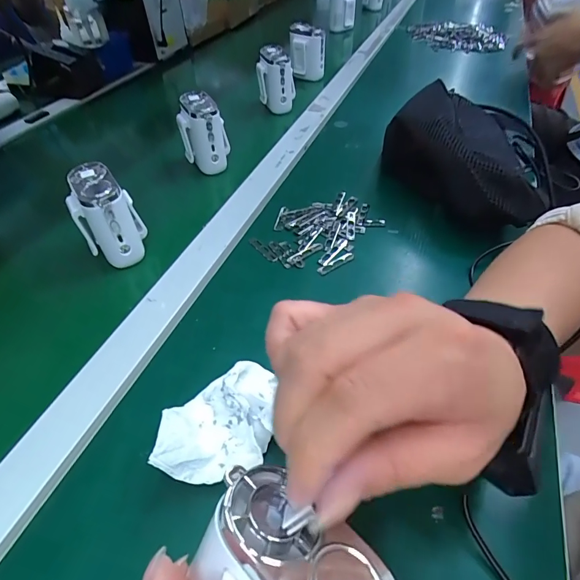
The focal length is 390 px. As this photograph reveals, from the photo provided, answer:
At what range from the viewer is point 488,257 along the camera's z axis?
14.40 inches

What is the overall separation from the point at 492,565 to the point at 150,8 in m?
0.984

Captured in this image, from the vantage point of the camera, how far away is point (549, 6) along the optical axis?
0.752 metres

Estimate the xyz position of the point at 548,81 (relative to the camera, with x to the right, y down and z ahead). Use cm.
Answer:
(46.7, -37.6, 69.8)

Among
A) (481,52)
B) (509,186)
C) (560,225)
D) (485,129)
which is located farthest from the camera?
(481,52)

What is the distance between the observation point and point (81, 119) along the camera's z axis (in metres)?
0.743

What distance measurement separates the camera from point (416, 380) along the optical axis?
122mm

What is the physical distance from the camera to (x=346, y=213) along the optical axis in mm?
437

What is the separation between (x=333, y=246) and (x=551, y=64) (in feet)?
1.923

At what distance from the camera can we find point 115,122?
2.649ft

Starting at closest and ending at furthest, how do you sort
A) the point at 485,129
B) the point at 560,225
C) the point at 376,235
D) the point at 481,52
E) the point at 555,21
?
the point at 560,225
the point at 376,235
the point at 485,129
the point at 555,21
the point at 481,52

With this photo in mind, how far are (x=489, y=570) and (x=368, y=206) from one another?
1.118ft

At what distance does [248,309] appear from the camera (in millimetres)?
349

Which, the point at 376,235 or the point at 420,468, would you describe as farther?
the point at 376,235

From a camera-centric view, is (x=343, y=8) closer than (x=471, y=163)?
No

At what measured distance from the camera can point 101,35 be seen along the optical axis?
28.54 inches

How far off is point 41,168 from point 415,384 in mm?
831

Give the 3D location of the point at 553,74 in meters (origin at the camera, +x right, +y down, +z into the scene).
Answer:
(0.472, -0.385, 0.690)

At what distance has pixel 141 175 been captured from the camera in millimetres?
938

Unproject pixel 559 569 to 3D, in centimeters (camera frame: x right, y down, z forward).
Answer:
(14.5, 15.0, 20.8)

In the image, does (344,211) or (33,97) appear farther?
(33,97)

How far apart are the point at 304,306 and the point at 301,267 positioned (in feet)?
0.667

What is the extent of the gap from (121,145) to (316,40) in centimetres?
46.9
